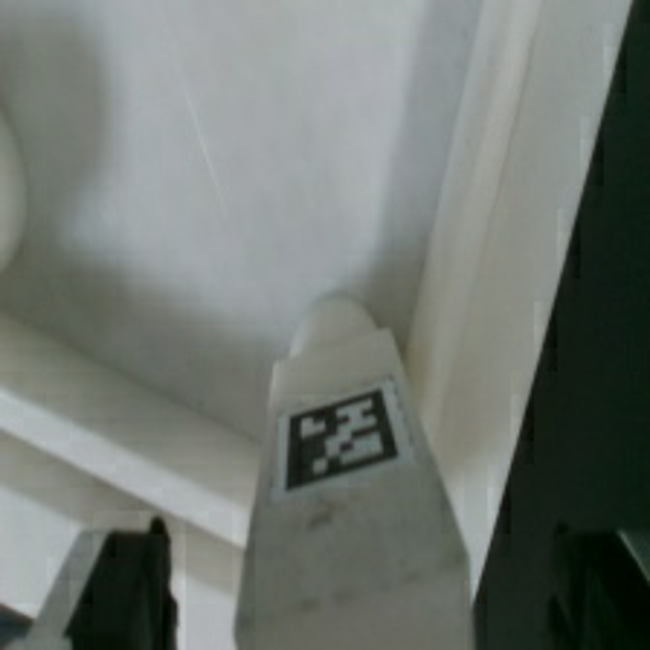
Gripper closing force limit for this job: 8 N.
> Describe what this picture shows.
A close-up shows a pale tapered piece with a square printed marker, resting against a light panel with raised edges, with dark gripper fingers at the bottom corners.
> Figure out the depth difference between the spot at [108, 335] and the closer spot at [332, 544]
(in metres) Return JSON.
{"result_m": 0.078}
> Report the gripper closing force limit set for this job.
The gripper closing force limit is 8 N.
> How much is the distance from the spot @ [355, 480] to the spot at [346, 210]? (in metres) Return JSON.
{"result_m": 0.074}
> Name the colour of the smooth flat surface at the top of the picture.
Light grey
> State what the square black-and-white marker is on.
The marker is on a pale, tapered block-like piece.
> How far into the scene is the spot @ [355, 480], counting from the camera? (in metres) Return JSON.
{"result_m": 0.077}
